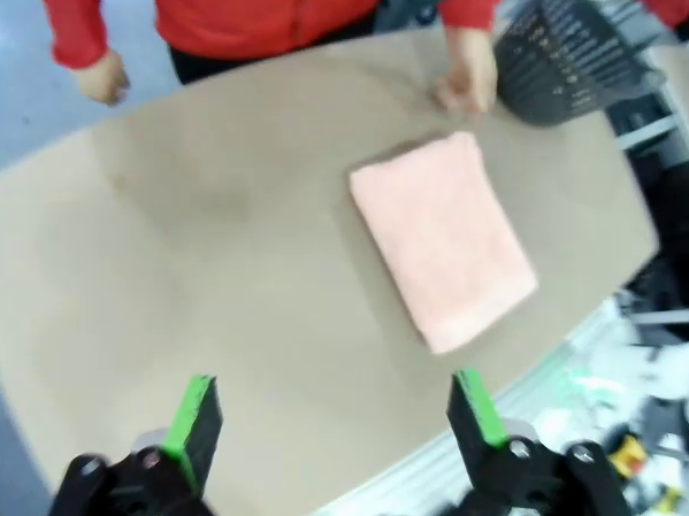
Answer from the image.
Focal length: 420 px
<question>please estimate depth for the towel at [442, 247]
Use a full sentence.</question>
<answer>The camera's distance to the towel at [442, 247] comes out to 21.3in.</answer>
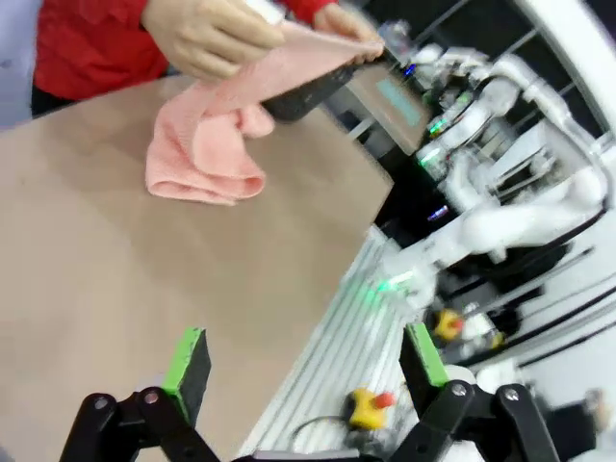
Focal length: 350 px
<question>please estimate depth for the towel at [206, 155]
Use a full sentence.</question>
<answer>The camera's distance to the towel at [206, 155] comes out to 24.2in.</answer>
